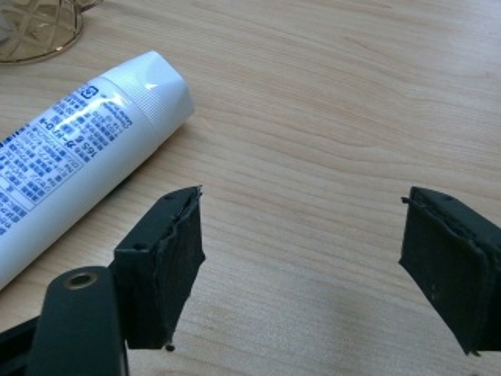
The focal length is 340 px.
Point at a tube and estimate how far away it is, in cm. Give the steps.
Position in the image: (21, 193)
Endpoints: (1, 141), (74, 221)
Apparent span = √((74 - 1)² + (221 - 141)²) = 108 px
Actual span ≈ 4.0 cm
Distance from the camera = focal length × actual span / apparent span = 340 × 4.0 / 108 = 12.6 cm
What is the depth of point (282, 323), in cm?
12.4
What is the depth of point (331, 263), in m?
0.138
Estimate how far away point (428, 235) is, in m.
0.086
